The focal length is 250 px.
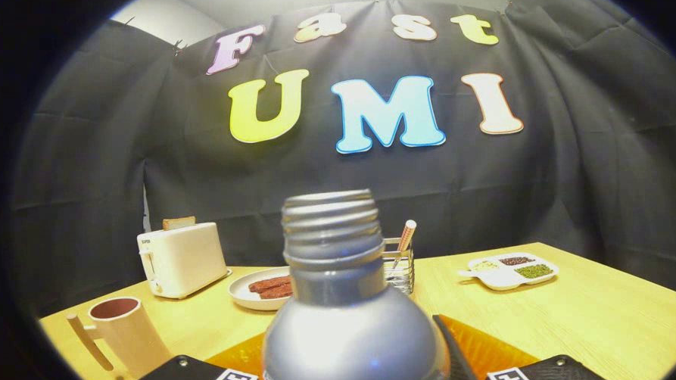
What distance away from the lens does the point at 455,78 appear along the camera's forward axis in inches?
29.05

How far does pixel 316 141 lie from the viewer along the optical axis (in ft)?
2.601

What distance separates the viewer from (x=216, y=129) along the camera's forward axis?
0.883 meters

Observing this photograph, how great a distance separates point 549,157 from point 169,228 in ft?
3.740

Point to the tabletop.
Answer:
[593, 319]

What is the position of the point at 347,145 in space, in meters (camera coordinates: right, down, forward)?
(0.028, -0.160, 0.770)

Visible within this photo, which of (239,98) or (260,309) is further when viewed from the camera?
(239,98)

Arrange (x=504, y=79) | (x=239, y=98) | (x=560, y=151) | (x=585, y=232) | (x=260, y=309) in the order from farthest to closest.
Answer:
(x=239, y=98), (x=504, y=79), (x=560, y=151), (x=585, y=232), (x=260, y=309)

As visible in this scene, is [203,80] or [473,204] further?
[203,80]

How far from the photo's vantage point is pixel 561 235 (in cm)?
55.1

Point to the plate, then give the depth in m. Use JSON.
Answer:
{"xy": [242, 291], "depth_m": 0.423}

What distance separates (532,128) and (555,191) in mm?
263

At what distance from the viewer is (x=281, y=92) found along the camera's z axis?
2.774ft

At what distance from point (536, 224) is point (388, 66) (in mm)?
806

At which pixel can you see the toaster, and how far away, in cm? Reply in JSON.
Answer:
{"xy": [183, 259], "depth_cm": 45.4}

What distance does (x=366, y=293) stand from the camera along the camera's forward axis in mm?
72

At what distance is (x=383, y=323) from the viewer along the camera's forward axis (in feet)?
0.215

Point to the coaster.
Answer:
[487,353]

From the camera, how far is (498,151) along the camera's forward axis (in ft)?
2.214

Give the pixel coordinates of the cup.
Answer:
[126,334]

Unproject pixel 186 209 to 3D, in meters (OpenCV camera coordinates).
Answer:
(-0.616, 0.063, 0.870)

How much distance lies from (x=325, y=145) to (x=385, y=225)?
34.4 cm

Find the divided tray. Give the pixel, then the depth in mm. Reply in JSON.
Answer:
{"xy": [509, 271], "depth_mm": 349}
